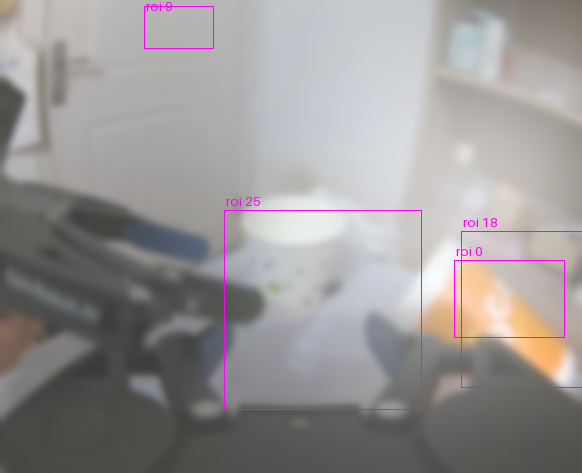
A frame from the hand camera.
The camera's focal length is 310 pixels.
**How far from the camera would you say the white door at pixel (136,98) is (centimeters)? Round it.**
roughly 86 cm

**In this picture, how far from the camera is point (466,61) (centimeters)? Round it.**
roughly 40 cm

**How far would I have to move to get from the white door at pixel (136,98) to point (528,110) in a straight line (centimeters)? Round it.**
roughly 112 cm

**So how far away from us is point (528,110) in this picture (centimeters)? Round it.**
roughly 51 cm

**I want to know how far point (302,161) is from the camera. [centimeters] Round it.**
roughly 121 cm

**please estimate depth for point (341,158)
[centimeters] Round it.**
roughly 107 cm

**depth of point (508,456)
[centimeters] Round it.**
roughly 3 cm

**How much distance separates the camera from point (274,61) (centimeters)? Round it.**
roughly 111 cm

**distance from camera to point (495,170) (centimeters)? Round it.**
roughly 63 cm

